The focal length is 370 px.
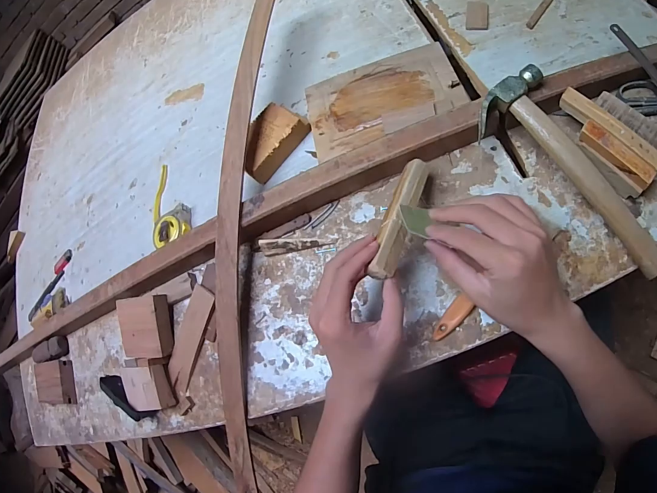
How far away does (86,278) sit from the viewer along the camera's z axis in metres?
0.70

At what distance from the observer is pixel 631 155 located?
0.31 meters

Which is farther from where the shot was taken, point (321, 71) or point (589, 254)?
point (321, 71)

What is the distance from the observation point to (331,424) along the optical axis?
37.3 cm

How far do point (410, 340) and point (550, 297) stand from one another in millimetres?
184

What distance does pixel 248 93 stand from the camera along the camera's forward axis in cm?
50.1

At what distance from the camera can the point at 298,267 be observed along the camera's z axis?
19.43 inches

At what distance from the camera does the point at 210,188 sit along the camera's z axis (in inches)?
23.36

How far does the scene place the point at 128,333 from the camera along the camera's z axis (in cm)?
53.4

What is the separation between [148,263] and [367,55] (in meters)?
0.49

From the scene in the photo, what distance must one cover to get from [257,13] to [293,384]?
56.6 cm

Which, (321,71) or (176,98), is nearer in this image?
(321,71)

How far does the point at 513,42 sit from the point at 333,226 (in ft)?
1.34

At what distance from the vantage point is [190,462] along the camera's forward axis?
125.3 centimetres

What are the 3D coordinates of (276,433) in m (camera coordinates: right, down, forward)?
(-0.226, 0.702, 1.274)

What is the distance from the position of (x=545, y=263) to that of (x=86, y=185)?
0.97 meters

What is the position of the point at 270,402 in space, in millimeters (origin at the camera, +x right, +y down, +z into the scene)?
(-85, 207, 465)

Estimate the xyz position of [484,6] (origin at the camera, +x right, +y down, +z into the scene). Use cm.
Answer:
(25.1, -42.2, 50.4)

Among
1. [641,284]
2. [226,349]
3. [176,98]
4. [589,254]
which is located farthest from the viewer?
[641,284]

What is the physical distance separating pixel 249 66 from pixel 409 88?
24.4 cm

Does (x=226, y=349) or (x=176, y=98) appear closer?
(x=226, y=349)

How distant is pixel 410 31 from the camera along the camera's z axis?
0.54 m

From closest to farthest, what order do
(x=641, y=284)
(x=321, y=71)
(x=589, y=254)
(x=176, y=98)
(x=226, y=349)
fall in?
(x=589, y=254) < (x=226, y=349) < (x=321, y=71) < (x=176, y=98) < (x=641, y=284)
